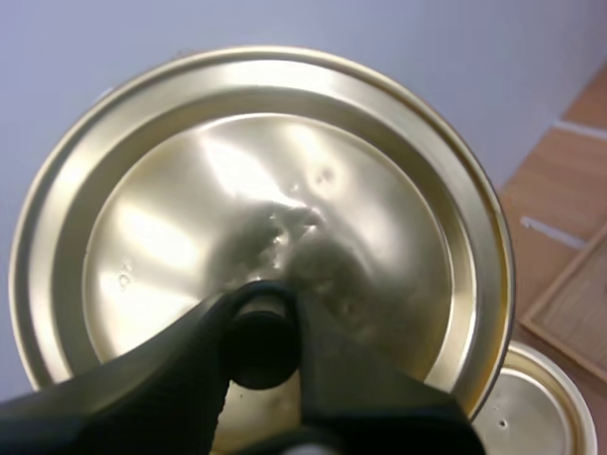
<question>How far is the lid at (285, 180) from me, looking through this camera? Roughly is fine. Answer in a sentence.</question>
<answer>The lid at (285, 180) lies at roughly 0.14 m from the camera.</answer>
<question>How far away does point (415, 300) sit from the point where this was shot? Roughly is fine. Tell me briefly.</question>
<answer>In camera coordinates, point (415, 300) has a depth of 0.15 m.</answer>
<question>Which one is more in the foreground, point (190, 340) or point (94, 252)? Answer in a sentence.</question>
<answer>Checking point (190, 340) against point (94, 252), the one with less depth is point (190, 340).</answer>
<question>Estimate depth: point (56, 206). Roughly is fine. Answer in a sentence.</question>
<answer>Relative to the camera, point (56, 206) sits at a depth of 0.13 m.</answer>
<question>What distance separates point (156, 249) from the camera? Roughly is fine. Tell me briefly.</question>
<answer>The picture puts point (156, 249) at a depth of 0.14 m.</answer>
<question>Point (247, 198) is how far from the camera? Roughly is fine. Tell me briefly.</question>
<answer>The camera depth at point (247, 198) is 0.14 m.</answer>
